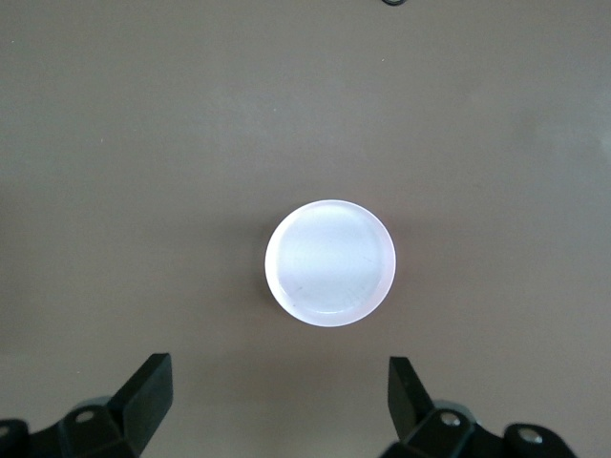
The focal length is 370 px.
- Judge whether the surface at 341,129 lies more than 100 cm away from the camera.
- No.
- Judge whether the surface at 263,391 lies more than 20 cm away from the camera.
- Yes.
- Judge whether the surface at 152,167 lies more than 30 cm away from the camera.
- Yes.
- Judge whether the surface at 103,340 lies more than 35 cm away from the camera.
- Yes.
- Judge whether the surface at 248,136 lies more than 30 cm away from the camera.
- Yes.
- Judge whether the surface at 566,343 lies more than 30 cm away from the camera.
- Yes.
